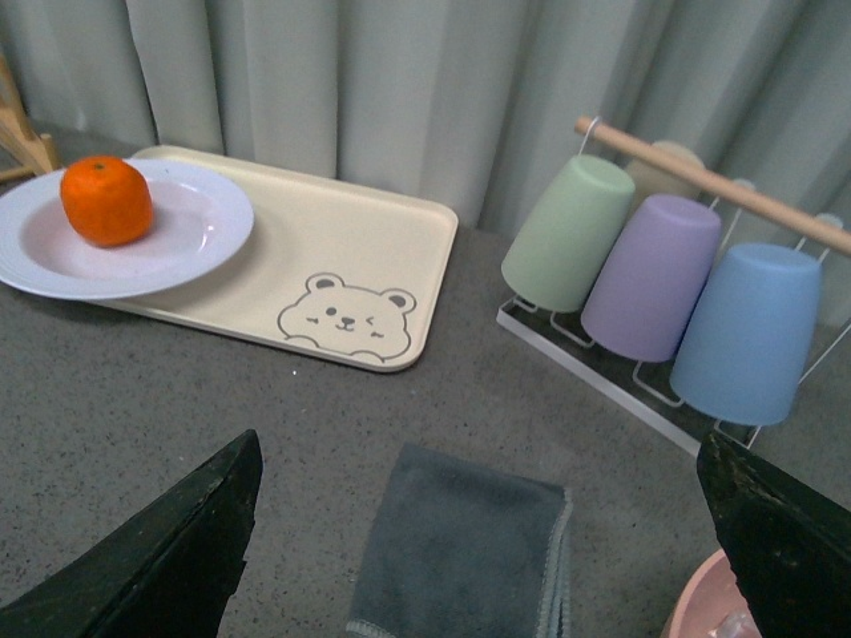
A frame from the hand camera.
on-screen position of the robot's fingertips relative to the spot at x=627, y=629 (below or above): above
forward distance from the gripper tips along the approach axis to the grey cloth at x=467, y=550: 14 cm
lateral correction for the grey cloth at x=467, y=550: right
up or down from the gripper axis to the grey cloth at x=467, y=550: down
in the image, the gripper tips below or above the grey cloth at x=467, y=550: above
